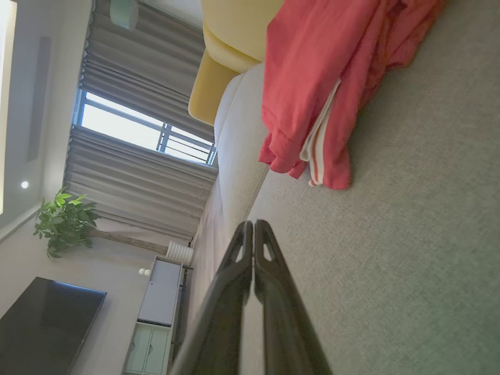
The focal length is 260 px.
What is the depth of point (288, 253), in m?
0.261
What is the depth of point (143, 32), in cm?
301.7
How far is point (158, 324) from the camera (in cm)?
238.3
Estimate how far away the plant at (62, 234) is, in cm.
313.2
